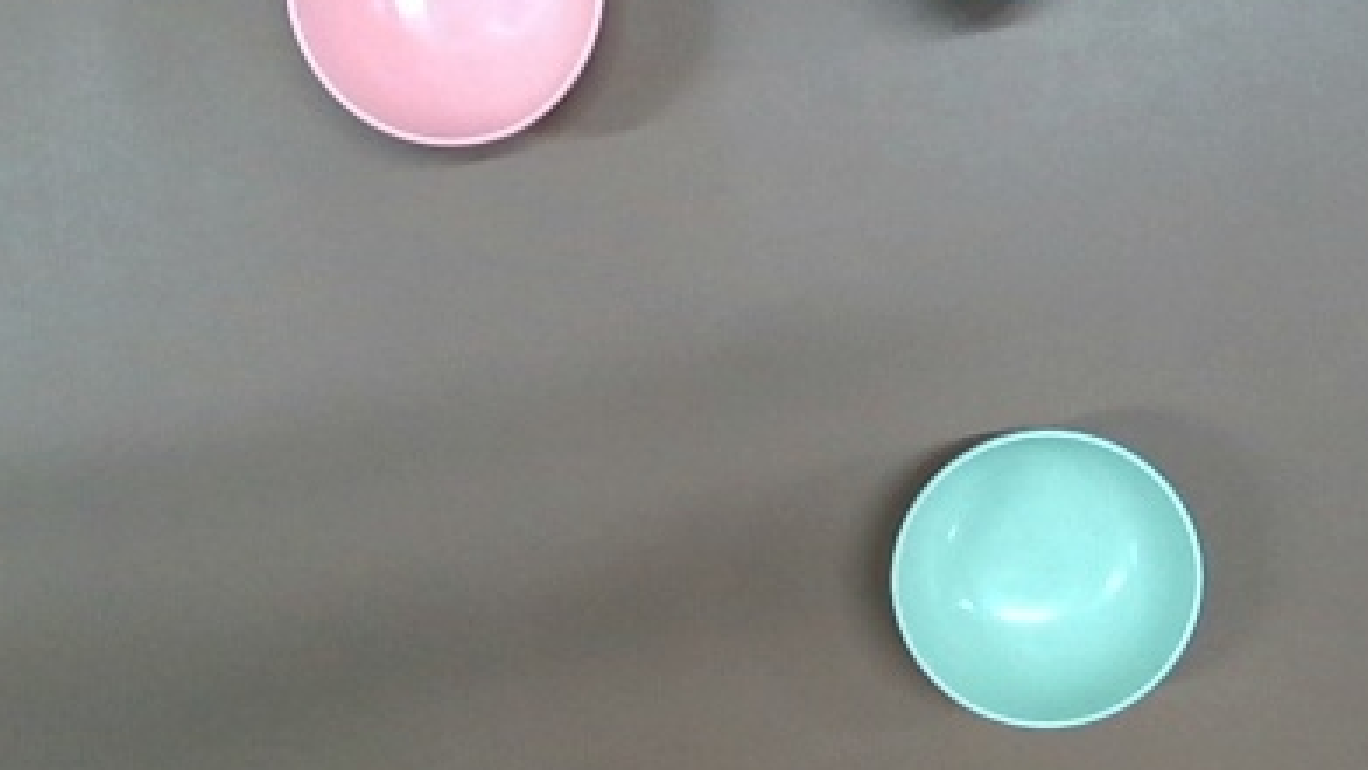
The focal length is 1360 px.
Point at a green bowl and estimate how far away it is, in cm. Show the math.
Position in the image: (1051, 551)
Edges: (893, 579), (1201, 579)
Size in the image = 1201 - 893 = 308 px
Real size ~ 14.1 cm
Depth = focal length * real size / size in the image = 1360 * 14.1 / 308 = 62.3 cm
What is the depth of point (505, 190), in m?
0.626
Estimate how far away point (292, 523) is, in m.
0.654
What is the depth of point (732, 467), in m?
0.641
